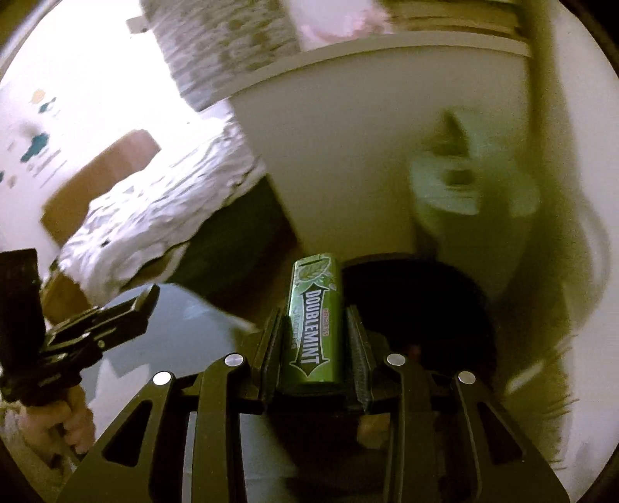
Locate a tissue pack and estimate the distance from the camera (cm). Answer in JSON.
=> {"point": null, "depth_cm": null}
